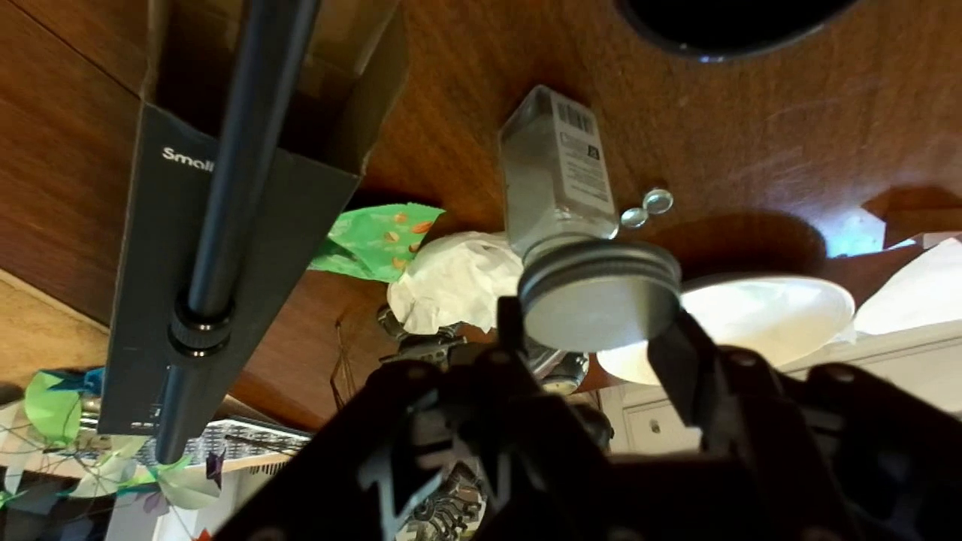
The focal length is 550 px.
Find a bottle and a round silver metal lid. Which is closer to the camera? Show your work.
Bottle: at (559, 201), depth ~ 24.1 cm
Round silver metal lid: at (599, 288), depth ~ 13.8 cm
Compare the depths: 13.8 < 24.1
Closer to the camera: round silver metal lid
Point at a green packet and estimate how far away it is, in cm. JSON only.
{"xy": [369, 249], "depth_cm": 36.4}
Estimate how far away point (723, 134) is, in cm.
32.4
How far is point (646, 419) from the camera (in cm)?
200.8
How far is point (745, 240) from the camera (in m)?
0.42
